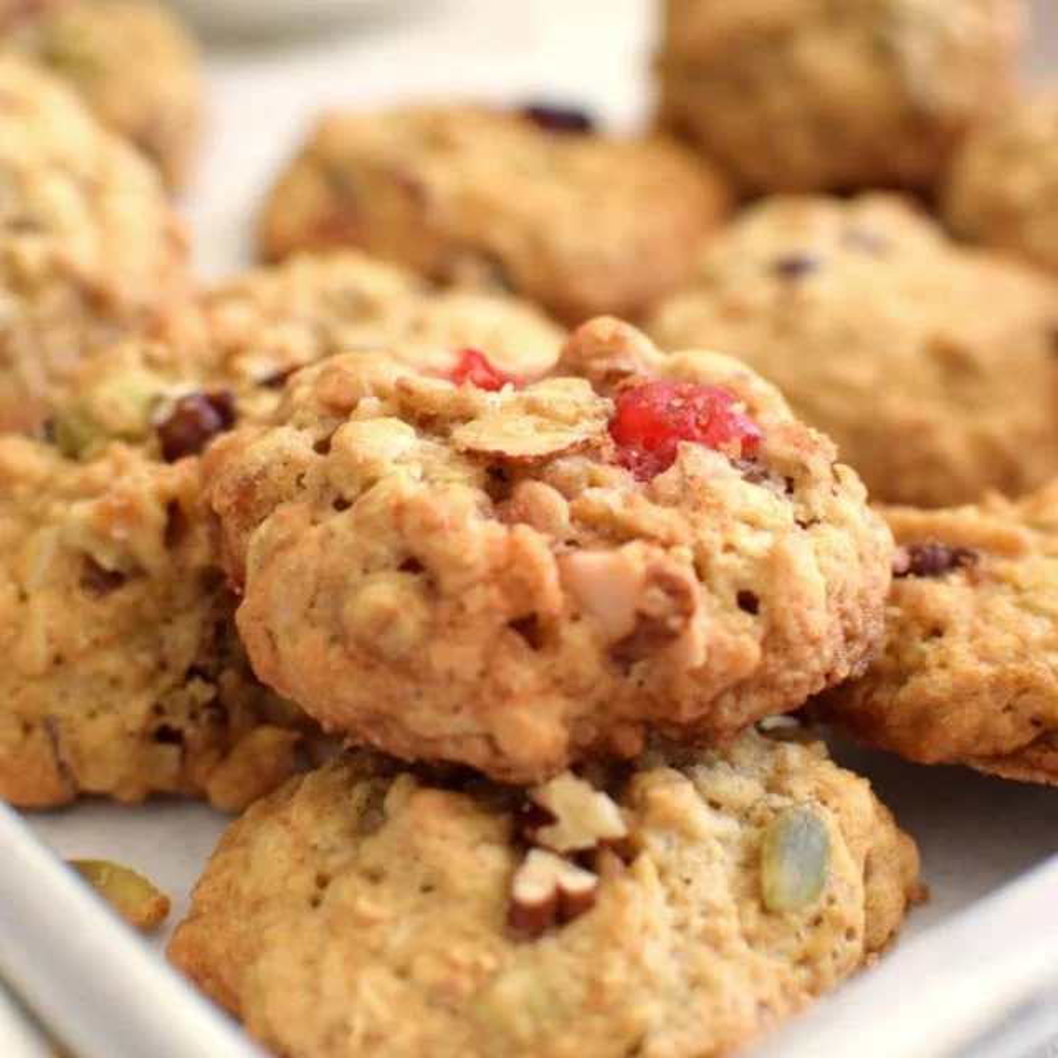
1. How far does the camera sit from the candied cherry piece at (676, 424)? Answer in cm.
24.1 cm.
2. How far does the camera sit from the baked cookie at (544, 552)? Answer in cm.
22.2 cm.
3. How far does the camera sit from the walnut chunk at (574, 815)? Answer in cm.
22.5 cm.
